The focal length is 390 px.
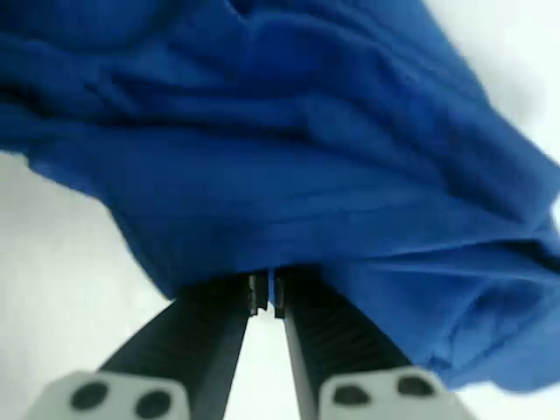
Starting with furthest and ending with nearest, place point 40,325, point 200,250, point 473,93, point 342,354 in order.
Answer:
point 40,325
point 200,250
point 473,93
point 342,354

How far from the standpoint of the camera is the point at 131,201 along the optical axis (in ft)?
0.412

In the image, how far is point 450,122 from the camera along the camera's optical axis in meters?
0.110

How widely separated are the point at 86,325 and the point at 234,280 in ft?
0.298

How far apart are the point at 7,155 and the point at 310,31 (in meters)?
0.111

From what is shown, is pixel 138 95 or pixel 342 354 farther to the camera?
pixel 138 95

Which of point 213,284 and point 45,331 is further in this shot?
point 45,331

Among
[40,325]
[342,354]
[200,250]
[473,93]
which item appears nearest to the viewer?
[342,354]

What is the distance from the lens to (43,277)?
0.527 ft

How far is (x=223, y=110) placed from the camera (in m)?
0.118

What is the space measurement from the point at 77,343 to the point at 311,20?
16.6cm

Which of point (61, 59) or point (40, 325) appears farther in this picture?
point (40, 325)

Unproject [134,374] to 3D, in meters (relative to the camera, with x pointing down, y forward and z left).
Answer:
(0.033, 0.079, 0.031)

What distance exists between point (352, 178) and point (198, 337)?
0.208 ft

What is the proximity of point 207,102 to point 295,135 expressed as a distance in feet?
0.091

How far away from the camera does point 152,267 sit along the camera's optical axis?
0.440 feet

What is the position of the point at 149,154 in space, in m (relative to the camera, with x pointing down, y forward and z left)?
(-0.017, 0.120, 0.043)

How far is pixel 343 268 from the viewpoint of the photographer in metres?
0.130

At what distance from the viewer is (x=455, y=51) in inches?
4.26

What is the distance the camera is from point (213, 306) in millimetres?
106

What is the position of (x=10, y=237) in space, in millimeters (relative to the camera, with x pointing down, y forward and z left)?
(10, 152, 108)

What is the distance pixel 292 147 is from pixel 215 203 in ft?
0.098

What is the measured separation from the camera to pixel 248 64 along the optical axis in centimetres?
11.3
